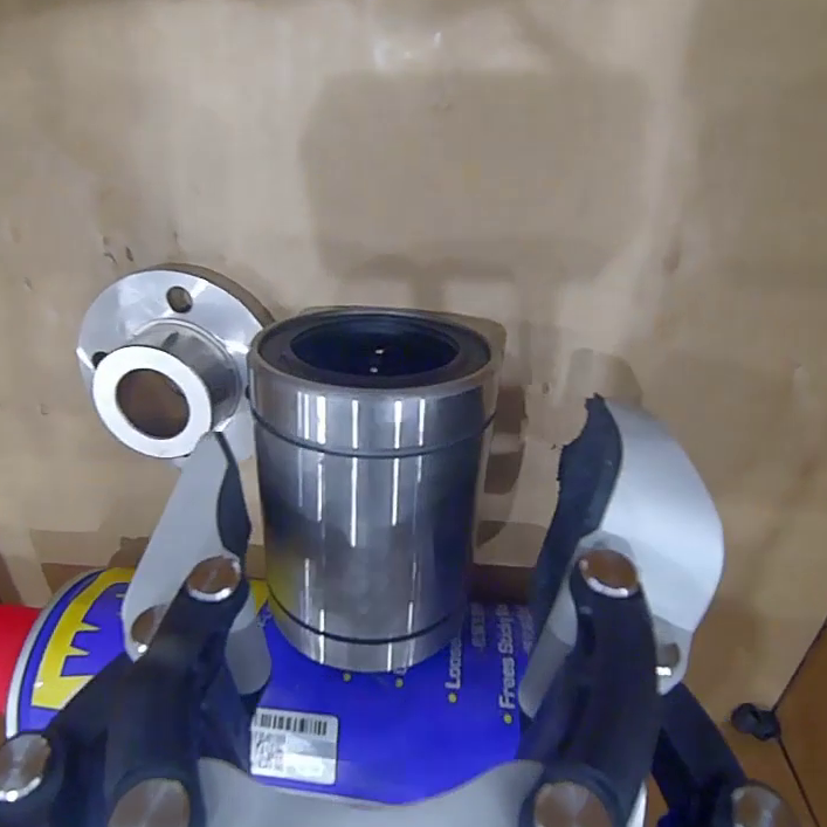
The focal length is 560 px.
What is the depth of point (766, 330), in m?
0.123
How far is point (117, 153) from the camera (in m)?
0.125
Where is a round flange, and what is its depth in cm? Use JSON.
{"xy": [164, 342], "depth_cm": 13.1}
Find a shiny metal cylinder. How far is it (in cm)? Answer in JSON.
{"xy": [372, 409], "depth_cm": 9.3}
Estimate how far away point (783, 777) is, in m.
0.166
